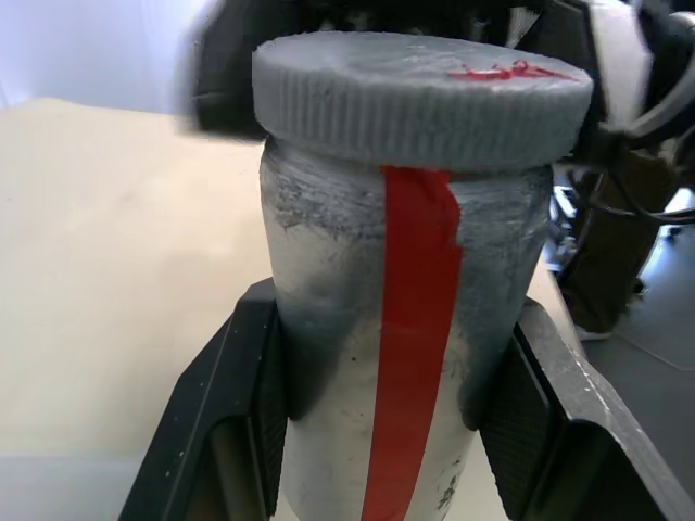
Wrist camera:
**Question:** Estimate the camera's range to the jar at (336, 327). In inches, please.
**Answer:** about 2.5 inches

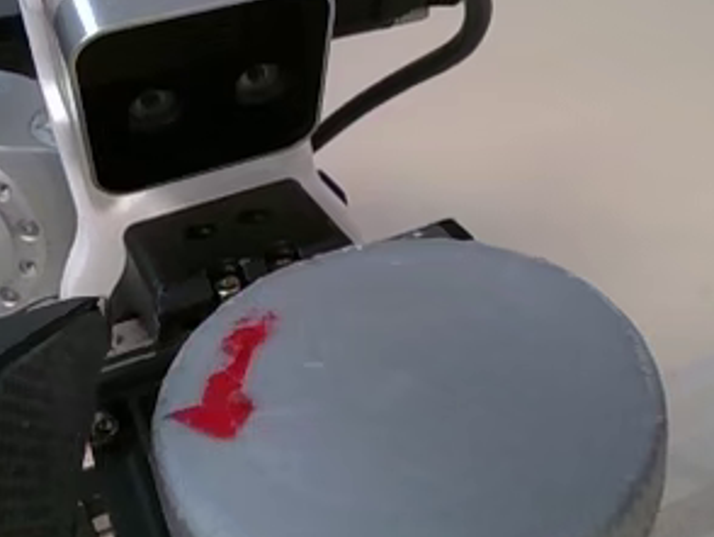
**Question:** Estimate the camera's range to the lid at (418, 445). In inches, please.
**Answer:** about 3.5 inches

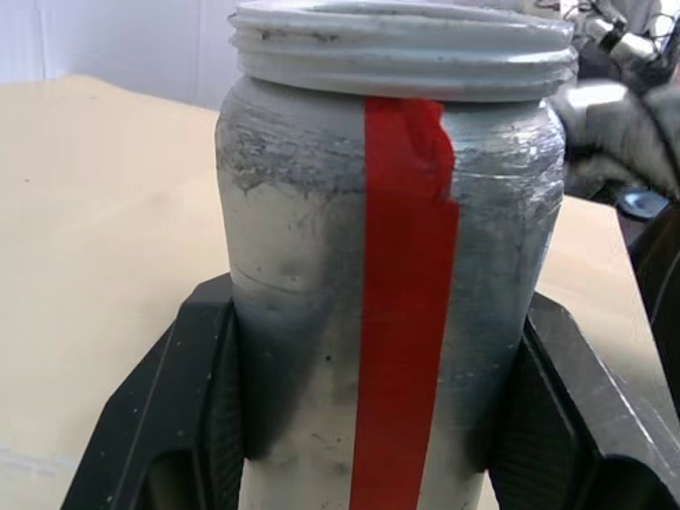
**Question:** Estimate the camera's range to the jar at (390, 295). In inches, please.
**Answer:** about 2.5 inches

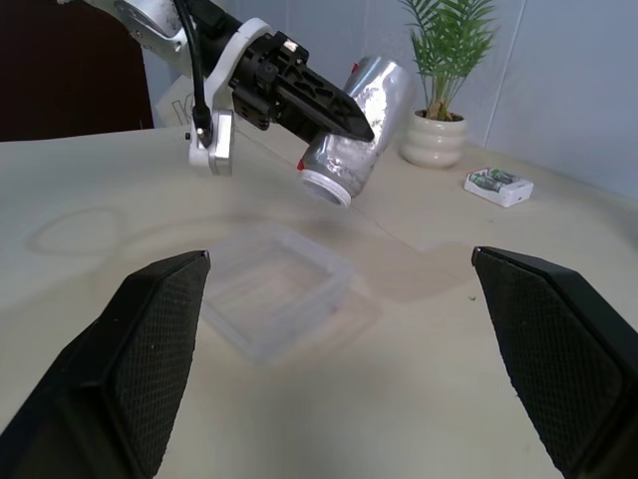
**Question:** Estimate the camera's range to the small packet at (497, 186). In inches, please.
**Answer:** about 21.6 inches

